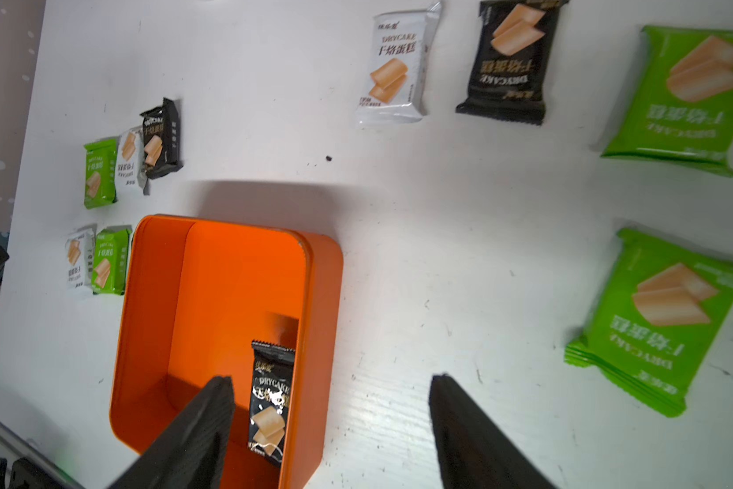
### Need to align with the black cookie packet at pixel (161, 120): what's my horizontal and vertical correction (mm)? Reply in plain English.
Translate 190 mm left and 34 mm up.

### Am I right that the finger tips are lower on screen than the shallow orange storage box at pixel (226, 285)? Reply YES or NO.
YES.

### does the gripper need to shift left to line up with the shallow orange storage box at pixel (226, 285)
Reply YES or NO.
YES

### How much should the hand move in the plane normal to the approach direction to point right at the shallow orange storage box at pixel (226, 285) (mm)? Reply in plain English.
The gripper should go 101 mm left and 94 mm down.

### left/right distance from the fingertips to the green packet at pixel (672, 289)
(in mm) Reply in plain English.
Looks like 177 mm right.

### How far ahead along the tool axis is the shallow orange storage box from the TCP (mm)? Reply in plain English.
Estimated 170 mm.

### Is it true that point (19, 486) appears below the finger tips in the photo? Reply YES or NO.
YES.

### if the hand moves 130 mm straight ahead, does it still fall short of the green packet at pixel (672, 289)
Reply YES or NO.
NO

